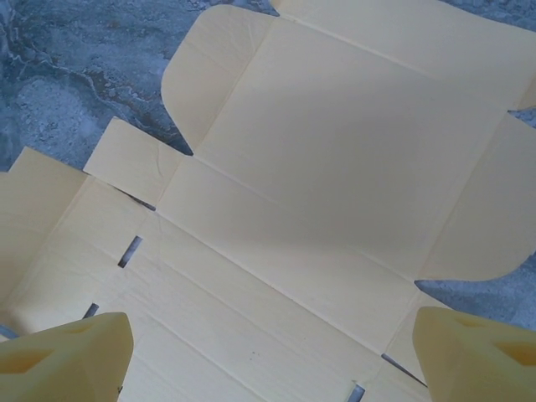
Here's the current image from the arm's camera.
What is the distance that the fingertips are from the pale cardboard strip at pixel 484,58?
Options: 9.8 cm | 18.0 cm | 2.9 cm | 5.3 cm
18.0 cm

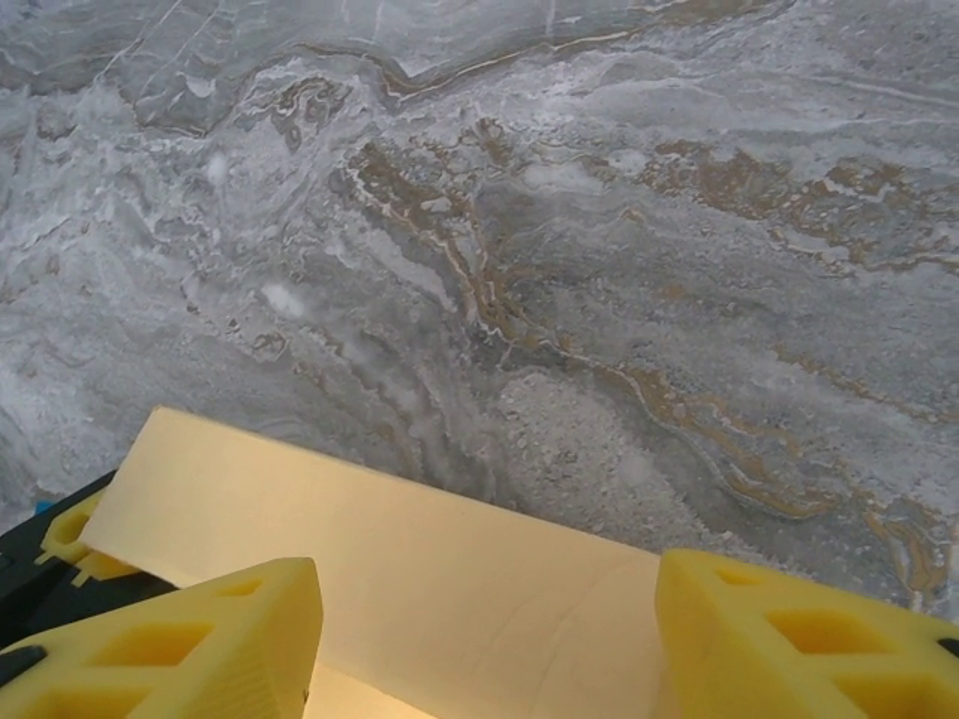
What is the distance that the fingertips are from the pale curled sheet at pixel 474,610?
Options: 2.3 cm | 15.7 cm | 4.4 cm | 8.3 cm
2.3 cm

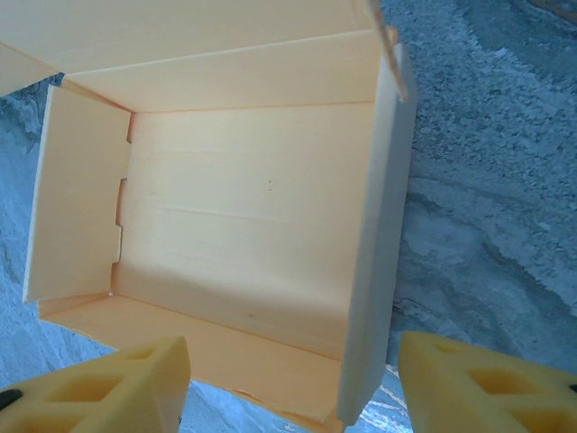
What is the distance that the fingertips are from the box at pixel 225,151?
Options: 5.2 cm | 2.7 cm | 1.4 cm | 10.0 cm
10.0 cm

